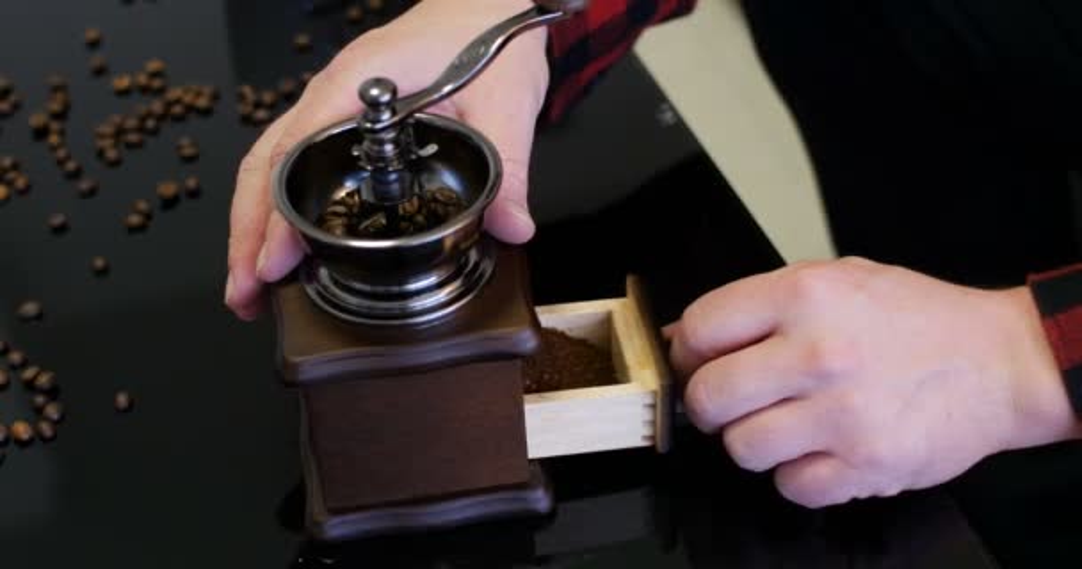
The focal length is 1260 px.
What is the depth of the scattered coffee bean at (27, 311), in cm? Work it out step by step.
Opposite edges: (14, 310), (43, 310)
Actual span ≈ 2.2 cm
Span in the image = 43 - 14 = 29 px
Depth = focal length * actual span / span in the image = 1260 * 2.2 / 29 = 95.6 cm
